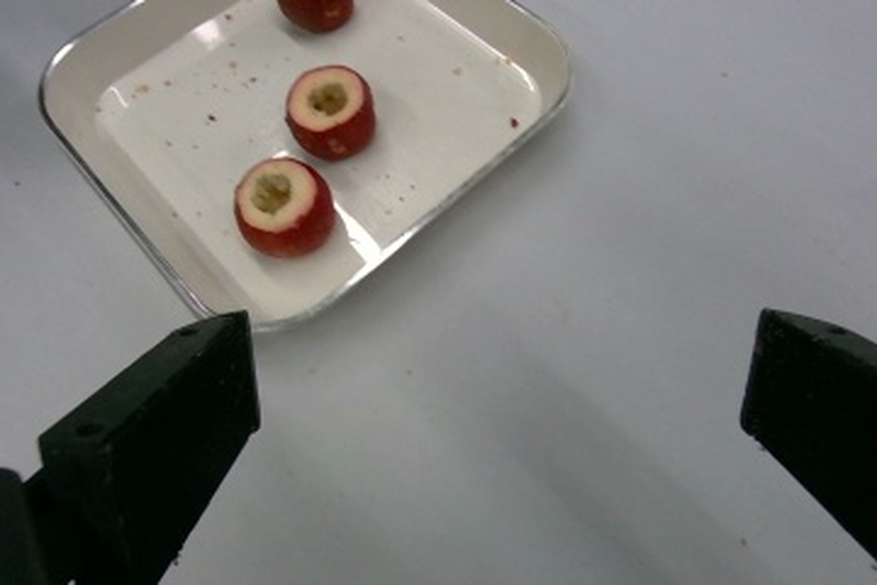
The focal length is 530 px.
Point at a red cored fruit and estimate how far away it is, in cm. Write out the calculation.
Position in the image: (330, 106)
Opposite edges: (330, 67), (330, 159)
Span in the image = 159 - 67 = 92 px
True span: about 3.0 cm
Depth = focal length * true span / span in the image = 530 * 3.0 / 92 = 17.3 cm
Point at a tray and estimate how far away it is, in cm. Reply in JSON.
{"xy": [164, 86], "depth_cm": 20.5}
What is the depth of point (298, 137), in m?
0.18
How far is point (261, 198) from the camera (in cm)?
16.5
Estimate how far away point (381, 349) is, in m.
0.16
